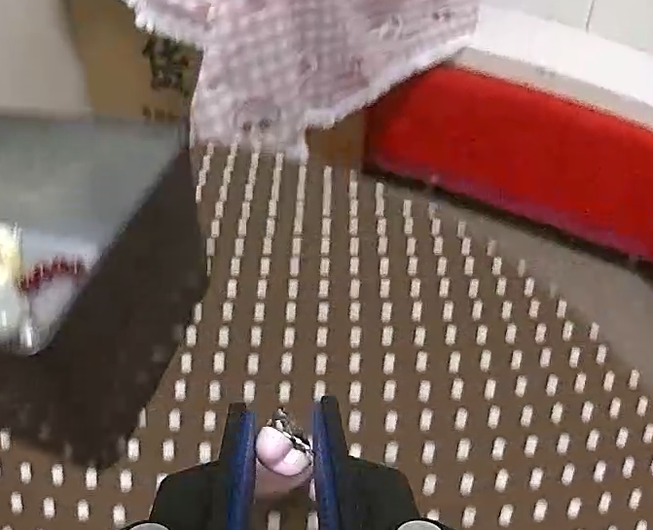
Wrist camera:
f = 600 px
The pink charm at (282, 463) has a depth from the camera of 0.124 m.
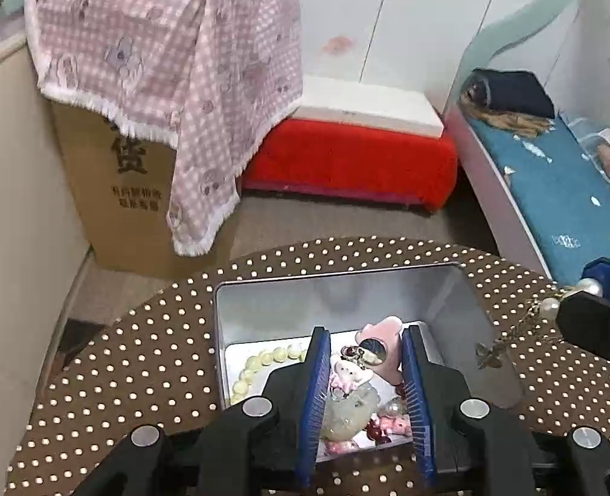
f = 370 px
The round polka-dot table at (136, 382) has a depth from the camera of 0.209 m.
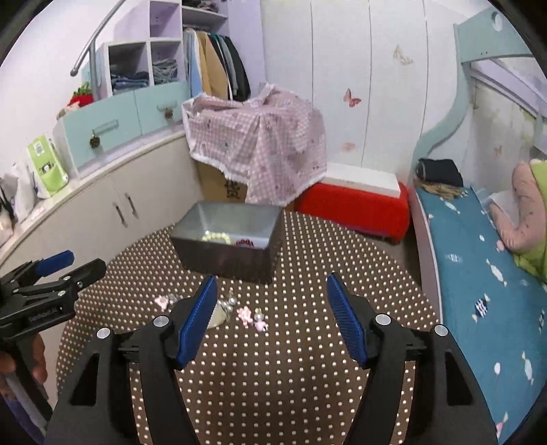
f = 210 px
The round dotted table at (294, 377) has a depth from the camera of 0.178 m.
